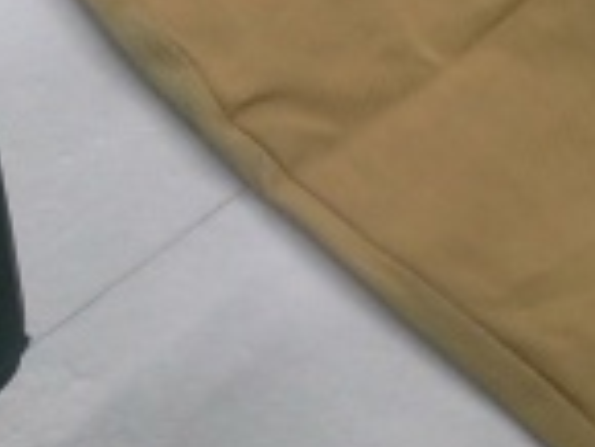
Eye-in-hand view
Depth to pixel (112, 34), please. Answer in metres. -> Approximately 0.163 metres.
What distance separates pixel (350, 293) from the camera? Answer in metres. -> Roughly 0.142 metres from the viewpoint.
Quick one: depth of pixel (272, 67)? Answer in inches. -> 6.3 inches.
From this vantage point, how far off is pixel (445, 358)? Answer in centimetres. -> It's about 13.7 centimetres away.
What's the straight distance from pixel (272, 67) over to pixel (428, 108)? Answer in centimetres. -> approx 2.9 centimetres
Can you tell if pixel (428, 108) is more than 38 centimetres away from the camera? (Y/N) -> N
